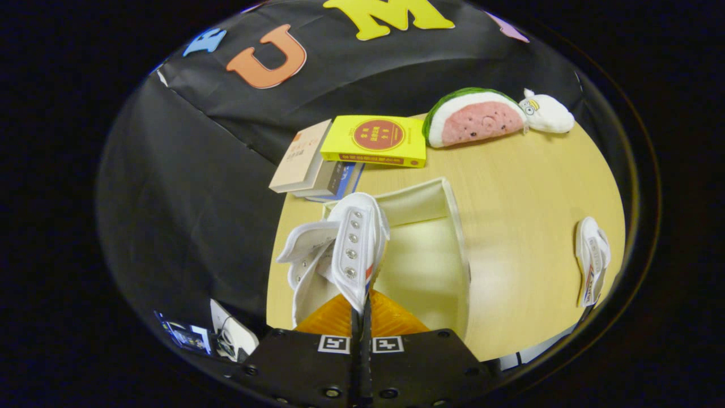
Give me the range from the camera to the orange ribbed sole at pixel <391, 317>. 9.3 centimetres.
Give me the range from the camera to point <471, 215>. 33.5 centimetres.
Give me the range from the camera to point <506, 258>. 26.0 centimetres.
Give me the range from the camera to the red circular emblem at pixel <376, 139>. 44.2 centimetres.
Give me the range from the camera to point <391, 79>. 49.0 centimetres.
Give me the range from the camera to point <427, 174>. 43.0 centimetres.
